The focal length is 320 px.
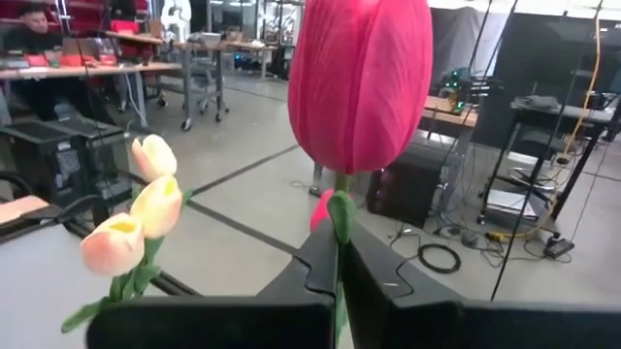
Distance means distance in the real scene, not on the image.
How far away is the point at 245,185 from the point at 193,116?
1895 millimetres

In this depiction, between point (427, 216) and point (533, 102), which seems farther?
point (427, 216)

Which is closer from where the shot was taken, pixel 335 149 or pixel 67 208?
pixel 335 149

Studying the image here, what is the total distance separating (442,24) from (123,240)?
14.199 feet

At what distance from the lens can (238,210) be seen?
89.51 inches

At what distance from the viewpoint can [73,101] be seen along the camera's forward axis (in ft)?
9.320

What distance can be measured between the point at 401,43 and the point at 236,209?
7.487 feet

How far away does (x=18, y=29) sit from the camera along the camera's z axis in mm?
2657

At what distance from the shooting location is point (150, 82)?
12.585 ft

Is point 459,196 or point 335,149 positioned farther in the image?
point 459,196

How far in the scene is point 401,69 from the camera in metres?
0.080

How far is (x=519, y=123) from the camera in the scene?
235.5cm

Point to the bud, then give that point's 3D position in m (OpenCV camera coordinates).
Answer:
[360, 78], at (0.012, -0.025, 0.079)

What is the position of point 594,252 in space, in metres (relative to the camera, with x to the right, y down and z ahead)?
(2.158, 0.583, 2.373)

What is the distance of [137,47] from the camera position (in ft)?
11.258

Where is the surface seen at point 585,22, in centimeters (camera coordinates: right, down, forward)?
(164.6, -92.6, 187.0)

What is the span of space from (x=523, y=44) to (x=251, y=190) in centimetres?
312.7

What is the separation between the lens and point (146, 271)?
0.240 metres
